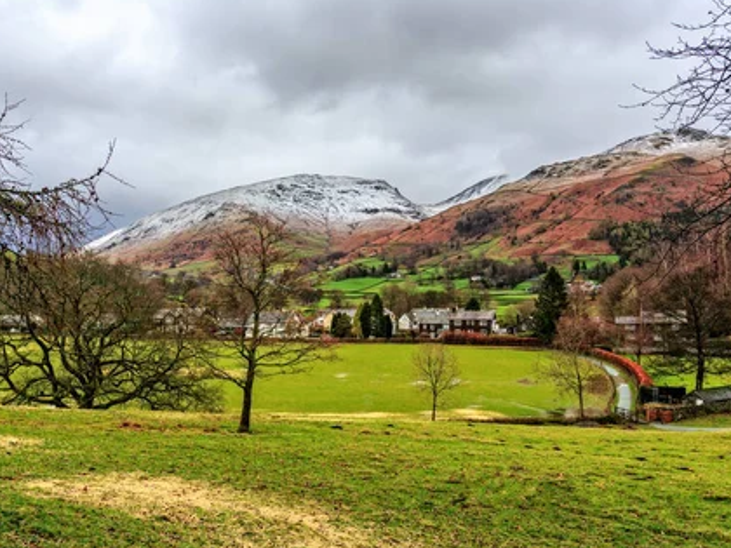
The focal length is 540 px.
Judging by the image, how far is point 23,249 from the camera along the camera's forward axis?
500cm

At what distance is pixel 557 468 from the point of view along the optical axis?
1308 cm

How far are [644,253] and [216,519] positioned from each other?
6862 millimetres

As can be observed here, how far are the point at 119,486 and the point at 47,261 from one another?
234 inches

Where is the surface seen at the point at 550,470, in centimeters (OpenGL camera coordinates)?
(448, -477, -1278)

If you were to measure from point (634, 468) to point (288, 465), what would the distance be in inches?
353

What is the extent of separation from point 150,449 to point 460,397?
34505 mm

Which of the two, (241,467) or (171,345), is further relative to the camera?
(171,345)

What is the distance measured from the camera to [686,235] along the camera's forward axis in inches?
195

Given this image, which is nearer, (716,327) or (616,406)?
(616,406)

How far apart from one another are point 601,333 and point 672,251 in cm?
7091

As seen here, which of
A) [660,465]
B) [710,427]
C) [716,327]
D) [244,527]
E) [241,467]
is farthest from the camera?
[716,327]

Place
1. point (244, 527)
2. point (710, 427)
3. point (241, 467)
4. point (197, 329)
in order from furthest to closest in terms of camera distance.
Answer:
point (710, 427) → point (197, 329) → point (241, 467) → point (244, 527)

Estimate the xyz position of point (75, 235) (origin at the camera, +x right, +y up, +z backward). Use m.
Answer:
(-2.68, 0.35, -5.03)

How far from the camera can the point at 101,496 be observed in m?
8.58

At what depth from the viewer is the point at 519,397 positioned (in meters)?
44.8

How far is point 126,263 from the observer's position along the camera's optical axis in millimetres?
31341

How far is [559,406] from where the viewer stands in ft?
136

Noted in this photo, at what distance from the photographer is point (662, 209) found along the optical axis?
521 cm

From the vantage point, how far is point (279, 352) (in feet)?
61.6

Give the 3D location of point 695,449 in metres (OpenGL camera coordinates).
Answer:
(11.57, -6.19, -18.54)

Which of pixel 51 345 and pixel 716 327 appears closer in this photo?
pixel 51 345

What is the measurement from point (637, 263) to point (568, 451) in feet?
43.1
